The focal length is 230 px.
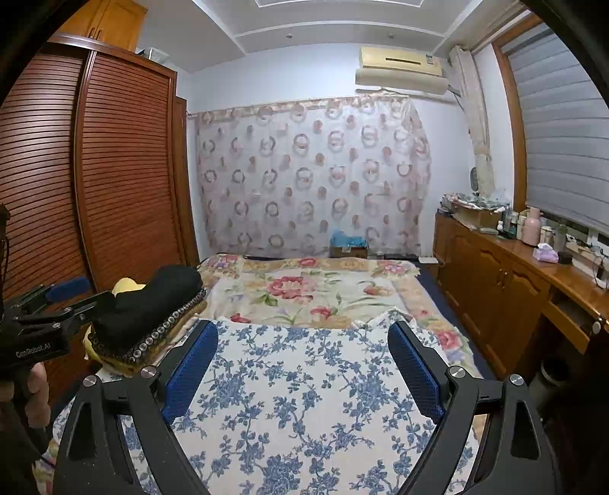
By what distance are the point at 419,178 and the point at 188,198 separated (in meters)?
2.126

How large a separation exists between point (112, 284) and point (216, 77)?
2.161 m

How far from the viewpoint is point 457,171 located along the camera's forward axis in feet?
5.788

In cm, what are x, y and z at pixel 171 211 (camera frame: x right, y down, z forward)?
(-79.5, -29.2, 124.6)

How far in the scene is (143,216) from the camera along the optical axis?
1.011 metres

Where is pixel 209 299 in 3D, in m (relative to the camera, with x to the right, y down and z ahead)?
(-0.453, 0.186, 1.075)

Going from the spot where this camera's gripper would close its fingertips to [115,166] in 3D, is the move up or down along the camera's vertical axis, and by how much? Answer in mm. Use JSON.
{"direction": "up", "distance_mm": 467}

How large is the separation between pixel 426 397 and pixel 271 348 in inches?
15.05

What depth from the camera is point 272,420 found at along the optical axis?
0.273 m

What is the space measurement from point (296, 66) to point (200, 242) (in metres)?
1.996

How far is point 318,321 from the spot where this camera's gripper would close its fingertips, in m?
0.835

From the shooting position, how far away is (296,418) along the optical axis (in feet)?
0.901

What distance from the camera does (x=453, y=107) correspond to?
1558mm

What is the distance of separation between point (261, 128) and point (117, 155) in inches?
55.59

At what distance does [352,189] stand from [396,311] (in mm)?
1353

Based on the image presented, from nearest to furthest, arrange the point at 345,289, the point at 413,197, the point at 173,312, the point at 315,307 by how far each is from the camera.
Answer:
the point at 173,312 < the point at 315,307 < the point at 345,289 < the point at 413,197

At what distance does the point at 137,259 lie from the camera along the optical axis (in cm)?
98.4

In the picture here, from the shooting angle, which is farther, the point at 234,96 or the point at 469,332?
the point at 234,96

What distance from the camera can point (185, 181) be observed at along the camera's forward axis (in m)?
1.941

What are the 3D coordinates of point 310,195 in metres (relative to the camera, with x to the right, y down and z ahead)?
(0.052, -0.577, 2.051)

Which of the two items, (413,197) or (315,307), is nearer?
(315,307)

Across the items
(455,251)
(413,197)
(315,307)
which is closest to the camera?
(315,307)

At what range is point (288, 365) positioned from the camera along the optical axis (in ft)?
1.234

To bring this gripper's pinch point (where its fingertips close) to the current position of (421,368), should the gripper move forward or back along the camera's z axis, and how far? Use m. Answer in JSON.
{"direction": "back", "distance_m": 0.051}

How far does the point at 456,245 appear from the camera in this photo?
1.569 meters

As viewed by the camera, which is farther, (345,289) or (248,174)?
(248,174)

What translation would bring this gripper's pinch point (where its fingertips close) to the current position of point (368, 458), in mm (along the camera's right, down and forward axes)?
(76, 200, 75)
